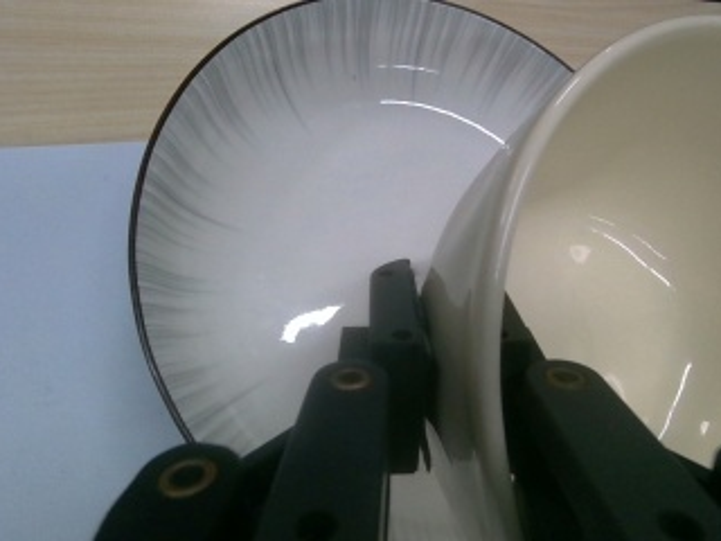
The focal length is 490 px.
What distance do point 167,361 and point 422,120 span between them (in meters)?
0.115

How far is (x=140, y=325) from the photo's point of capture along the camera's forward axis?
0.104 metres

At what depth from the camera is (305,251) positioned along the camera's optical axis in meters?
0.148

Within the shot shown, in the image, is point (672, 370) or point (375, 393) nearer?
point (375, 393)

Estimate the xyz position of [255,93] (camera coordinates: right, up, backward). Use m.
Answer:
(-0.030, 0.051, -0.143)

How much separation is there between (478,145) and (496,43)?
3.5 centimetres

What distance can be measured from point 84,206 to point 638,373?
15.3cm

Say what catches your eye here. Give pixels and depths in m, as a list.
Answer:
- bowl (674, 226): 0.112 m
- plate (291, 215): 0.149 m

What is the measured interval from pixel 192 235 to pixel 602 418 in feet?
0.345

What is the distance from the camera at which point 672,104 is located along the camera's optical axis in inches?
3.56

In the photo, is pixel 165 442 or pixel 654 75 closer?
pixel 654 75

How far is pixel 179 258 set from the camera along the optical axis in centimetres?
12.2

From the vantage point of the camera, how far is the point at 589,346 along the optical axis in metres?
0.120

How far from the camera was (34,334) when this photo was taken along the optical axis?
12.5 cm

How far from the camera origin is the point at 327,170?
0.157m

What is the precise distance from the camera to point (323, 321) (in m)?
0.143

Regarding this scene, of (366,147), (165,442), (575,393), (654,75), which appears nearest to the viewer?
(575,393)

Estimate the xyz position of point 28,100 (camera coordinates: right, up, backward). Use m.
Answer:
(-0.109, 0.056, -0.164)
